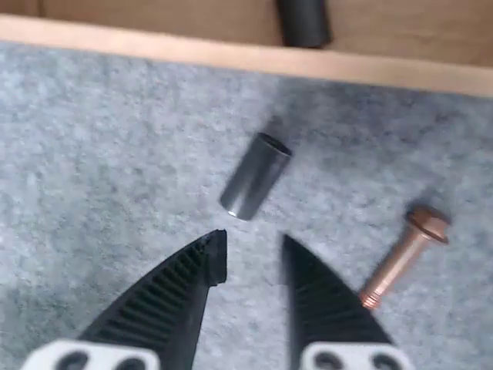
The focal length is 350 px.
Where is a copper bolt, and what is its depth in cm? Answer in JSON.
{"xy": [400, 257], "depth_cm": 15.3}
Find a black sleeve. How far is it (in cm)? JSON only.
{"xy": [254, 177], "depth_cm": 14.0}
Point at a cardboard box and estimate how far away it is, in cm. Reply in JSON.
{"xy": [232, 58], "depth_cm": 7.6}
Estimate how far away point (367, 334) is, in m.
0.083
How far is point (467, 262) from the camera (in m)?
0.163
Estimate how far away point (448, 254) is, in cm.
16.2
